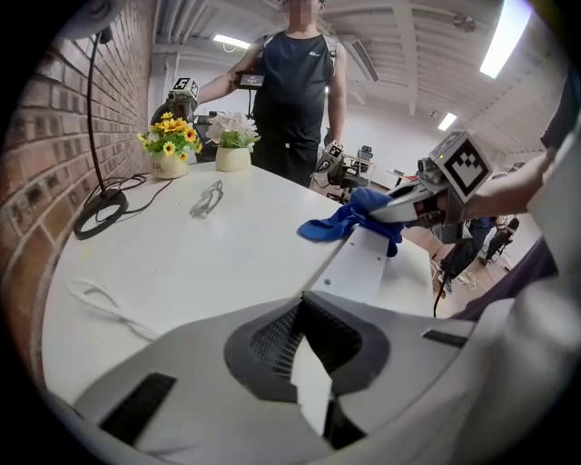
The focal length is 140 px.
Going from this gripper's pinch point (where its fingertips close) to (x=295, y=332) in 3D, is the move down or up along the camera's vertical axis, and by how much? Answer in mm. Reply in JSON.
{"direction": "down", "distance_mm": 29}

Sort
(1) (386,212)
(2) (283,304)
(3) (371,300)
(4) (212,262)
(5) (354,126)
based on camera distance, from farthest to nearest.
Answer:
(5) (354,126)
(1) (386,212)
(4) (212,262)
(3) (371,300)
(2) (283,304)

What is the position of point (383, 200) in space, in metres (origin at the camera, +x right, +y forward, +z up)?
(0.131, 0.199, 0.043)

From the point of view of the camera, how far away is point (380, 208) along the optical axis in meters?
0.19

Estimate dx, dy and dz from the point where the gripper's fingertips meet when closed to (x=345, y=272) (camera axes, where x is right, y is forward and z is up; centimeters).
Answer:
(3.8, 2.6, 0.5)

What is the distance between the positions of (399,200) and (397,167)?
4749 mm

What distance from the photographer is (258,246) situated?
178mm

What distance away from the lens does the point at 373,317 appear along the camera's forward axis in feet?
0.21

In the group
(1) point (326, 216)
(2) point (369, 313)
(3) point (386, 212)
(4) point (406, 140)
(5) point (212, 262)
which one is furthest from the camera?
(4) point (406, 140)

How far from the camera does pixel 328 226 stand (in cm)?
23.0

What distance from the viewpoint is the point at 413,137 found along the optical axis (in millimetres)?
3004

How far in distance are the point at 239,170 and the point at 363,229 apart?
450 millimetres

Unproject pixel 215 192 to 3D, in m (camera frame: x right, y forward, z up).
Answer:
(-0.200, 0.281, 0.081)

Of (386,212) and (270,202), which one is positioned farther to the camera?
(270,202)

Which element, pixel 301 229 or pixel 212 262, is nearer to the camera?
pixel 212 262

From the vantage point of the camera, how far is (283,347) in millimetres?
77

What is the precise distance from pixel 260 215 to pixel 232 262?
110 millimetres

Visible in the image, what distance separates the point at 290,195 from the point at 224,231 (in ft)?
0.63

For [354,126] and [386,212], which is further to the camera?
[354,126]

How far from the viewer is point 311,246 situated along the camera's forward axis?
0.20 m

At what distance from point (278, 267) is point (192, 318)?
10.2cm

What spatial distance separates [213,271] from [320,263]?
5.05 inches

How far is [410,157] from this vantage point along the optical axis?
3230mm

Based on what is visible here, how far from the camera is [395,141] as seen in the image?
3.34 m

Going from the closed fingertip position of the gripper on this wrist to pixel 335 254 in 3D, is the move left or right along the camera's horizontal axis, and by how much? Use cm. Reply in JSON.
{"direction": "right", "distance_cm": 4.1}

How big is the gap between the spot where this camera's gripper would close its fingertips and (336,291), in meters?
0.03

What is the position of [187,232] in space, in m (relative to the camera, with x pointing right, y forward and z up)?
(-0.169, 0.168, -0.007)
